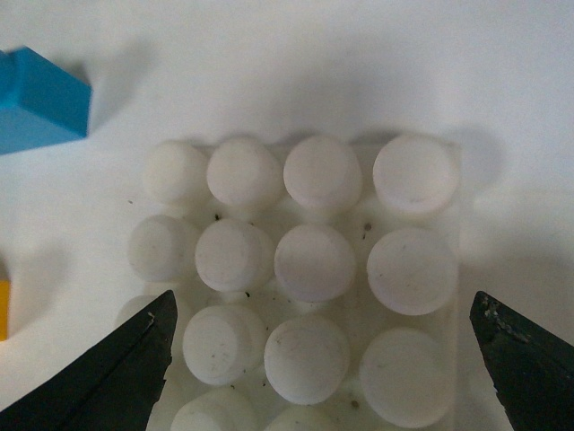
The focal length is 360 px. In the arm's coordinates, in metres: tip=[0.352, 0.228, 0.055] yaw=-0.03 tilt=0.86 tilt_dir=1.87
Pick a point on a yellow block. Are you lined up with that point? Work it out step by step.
Yellow block: pixel (4, 285)
Going straight down, the gripper lands at: (329, 303)
Gap right in the picture ≈ -0.188 m
Gap up in the picture ≈ 0.009 m
Picture right, in the arm's axes = (cos(yaw), sin(yaw)) = (cos(-0.03), sin(-0.03)) = (1.000, -0.030)
Picture up, in the arm's axes = (-sin(yaw), cos(yaw)) = (0.030, 1.000)
Move = gap right · picture right + gap up · picture up = -0.188 · (1.000, -0.030) + 0.009 · (0.030, 1.000) = (-0.188, 0.015) m
New position = tip + move = (0.352, 0.228) + (-0.188, 0.015) = (0.164, 0.243) m
Length of the move = √((-0.188)² + 0.015²) = 0.189 m
Lined up (within 0.02 m)? 0.189 ≥ 0.02, so no
